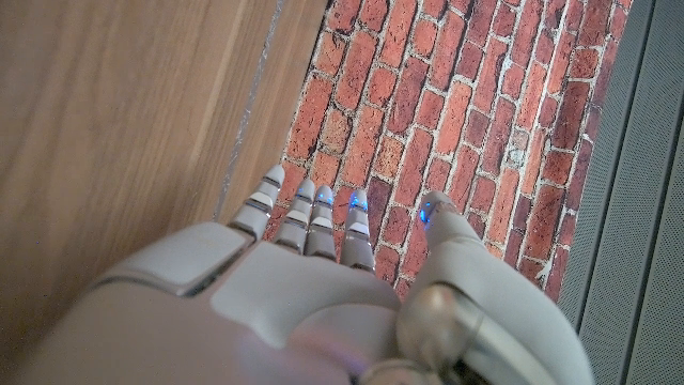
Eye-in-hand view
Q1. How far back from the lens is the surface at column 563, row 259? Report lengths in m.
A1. about 0.635m

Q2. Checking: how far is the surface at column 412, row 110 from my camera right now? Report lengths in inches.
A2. about 23.1in

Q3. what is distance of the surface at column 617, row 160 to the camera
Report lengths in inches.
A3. about 46.9in

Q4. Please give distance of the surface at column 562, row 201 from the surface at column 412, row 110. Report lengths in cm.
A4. about 47.3cm

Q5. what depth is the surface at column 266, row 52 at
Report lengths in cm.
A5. about 29.1cm

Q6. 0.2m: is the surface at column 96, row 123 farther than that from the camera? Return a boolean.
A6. false

